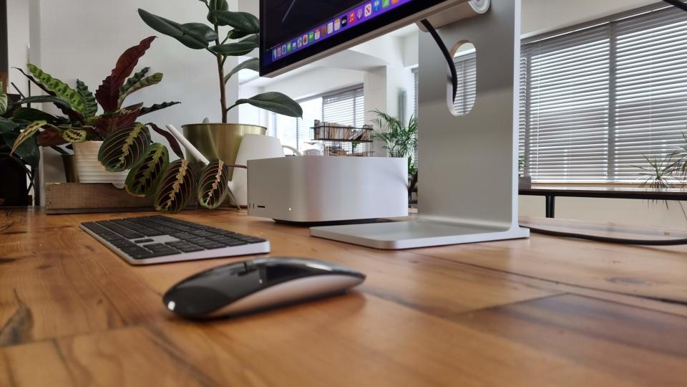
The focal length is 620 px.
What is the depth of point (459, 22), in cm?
66.6
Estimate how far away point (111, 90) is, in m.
1.038
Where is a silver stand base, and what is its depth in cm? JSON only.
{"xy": [415, 233], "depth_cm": 59.9}
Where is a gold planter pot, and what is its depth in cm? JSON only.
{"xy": [219, 139], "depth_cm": 110.8}
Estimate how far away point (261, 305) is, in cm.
38.6
